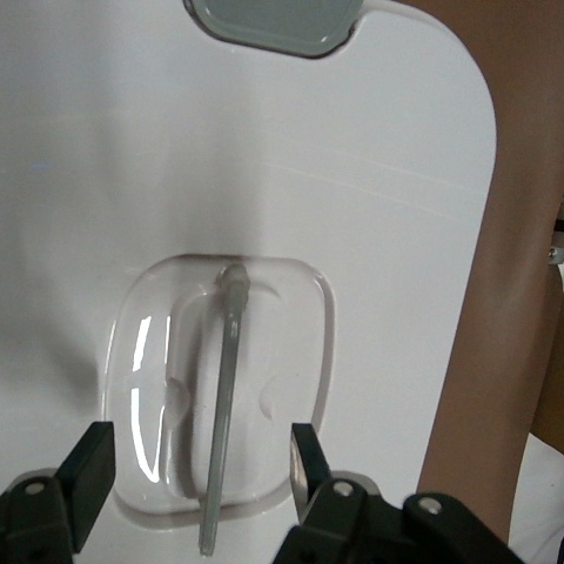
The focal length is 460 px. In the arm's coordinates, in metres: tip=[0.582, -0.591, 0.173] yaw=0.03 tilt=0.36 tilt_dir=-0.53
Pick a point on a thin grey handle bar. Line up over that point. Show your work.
Thin grey handle bar: pixel (229, 388)
Where the gripper would land: (186, 422)
Offset right in the picture ≈ 0.017 m
Offset up in the picture ≈ 0.018 m
Picture right, in the arm's axes = (cos(yaw), sin(yaw)) = (cos(0.03), sin(0.03)) = (1.000, 0.030)
Picture up, in the arm's axes = (-sin(yaw), cos(yaw)) = (-0.030, 1.000)
Move = offset right × picture right + offset up × picture up = 0.017 × (1.000, 0.030) + 0.018 × (-0.030, 1.000) = (0.016, 0.019) m
Goal = tip + move = (0.582, -0.591) + (0.016, 0.019) = (0.598, -0.572) m
Length of the move = √(0.016² + 0.019²) = 0.025 m
Lined up to begin with (within 0.02 m)? 0.025 ≥ 0.02, so no
